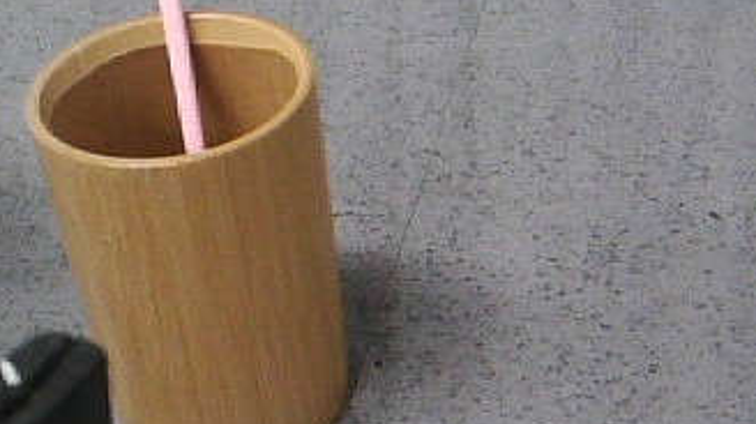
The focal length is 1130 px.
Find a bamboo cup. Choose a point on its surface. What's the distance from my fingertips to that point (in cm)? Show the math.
Where the fingertips would meet: pixel (461, 407), depth ≈ 11.7 cm
Bamboo cup: pixel (201, 254), depth ≈ 31.4 cm
Forward = object depth - fingertip depth = 31.4 - 11.7 = 19.7 cm
Right of the fingertips ≈ -6.7 cm
Down from the fingertips ≈ 1.2 cm
Straight-line distance = sqrt(forward^2 + right^2 + down^2) = sqrt(19.7^2 + (-6.7)^2 + 1.2^2) = 20.8 cm
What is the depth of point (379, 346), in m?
0.414
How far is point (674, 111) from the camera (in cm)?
52.5
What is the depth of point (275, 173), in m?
0.315
